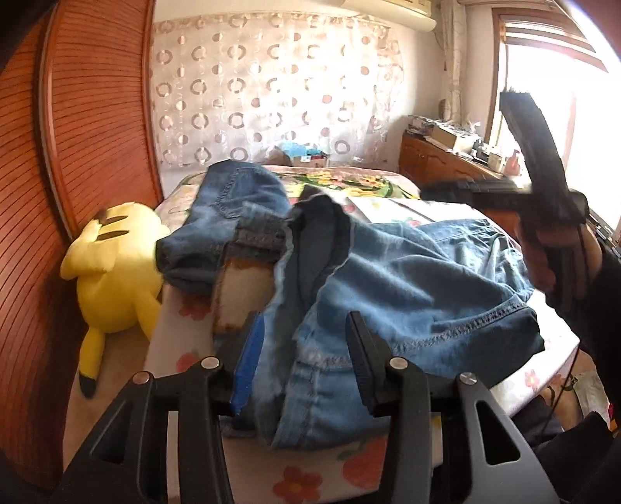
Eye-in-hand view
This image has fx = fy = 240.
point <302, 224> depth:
20.0 centimetres.
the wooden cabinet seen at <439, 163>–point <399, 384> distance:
205.4 centimetres.
